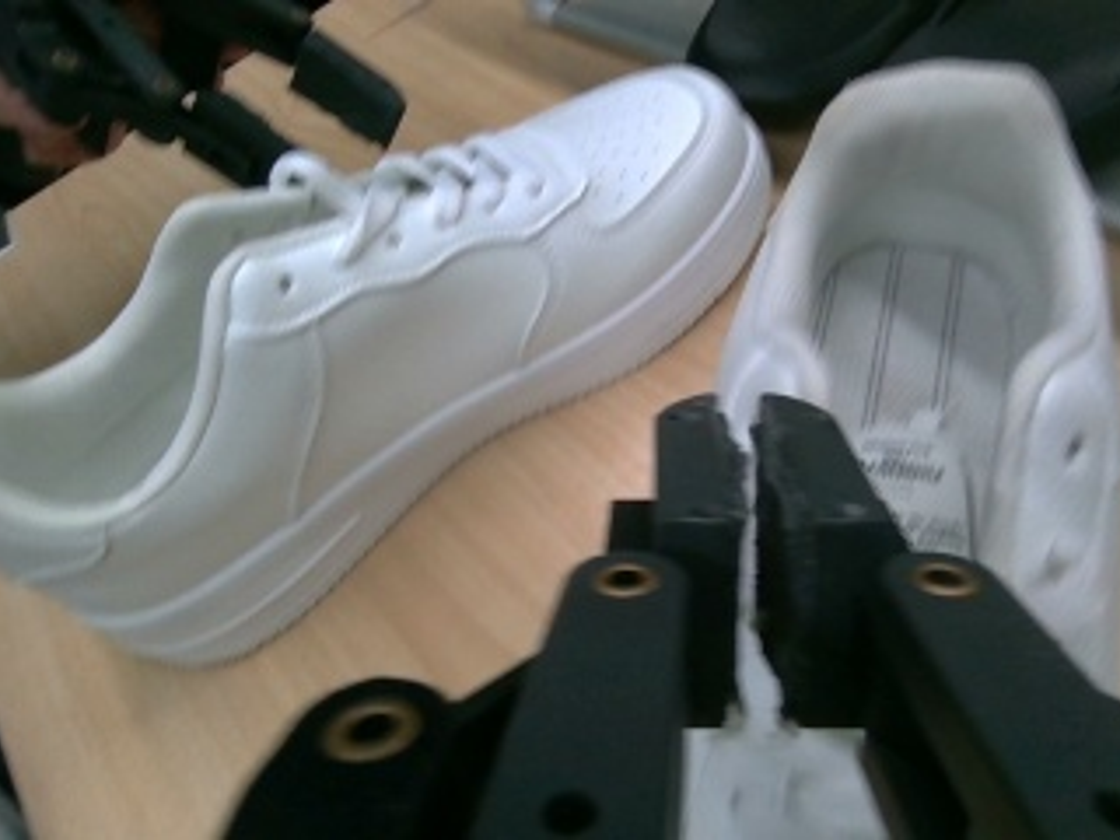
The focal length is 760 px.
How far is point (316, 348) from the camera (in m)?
0.199
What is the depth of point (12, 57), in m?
0.202
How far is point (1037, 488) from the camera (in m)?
0.117
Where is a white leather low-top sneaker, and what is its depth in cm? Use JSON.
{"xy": [376, 309], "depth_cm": 20.6}
